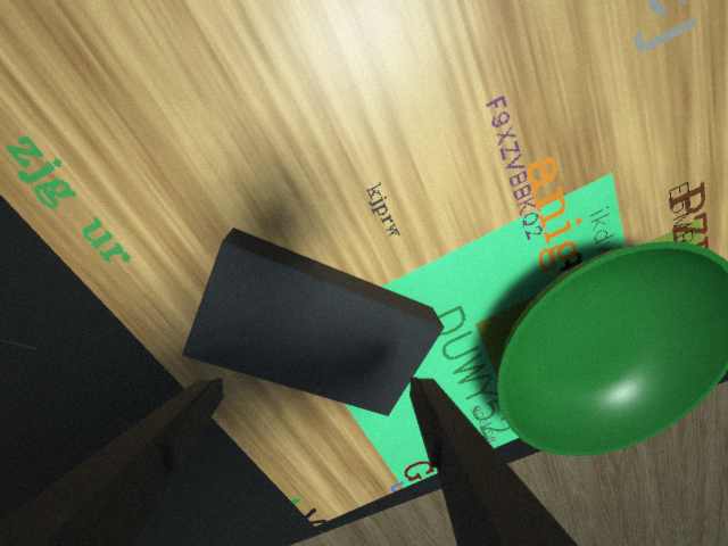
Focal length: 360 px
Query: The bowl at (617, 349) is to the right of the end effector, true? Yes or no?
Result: yes
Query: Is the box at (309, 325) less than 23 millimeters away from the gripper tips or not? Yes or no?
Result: no
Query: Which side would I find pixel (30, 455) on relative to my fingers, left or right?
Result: Left, no doubt.
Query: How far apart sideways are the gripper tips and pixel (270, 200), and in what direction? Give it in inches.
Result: 0.9 inches left, roughly.
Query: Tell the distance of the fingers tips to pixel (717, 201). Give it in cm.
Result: Roughly 20.9 centimeters.
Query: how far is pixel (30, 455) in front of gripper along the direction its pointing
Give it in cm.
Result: 6.6 centimeters from the fingertips.
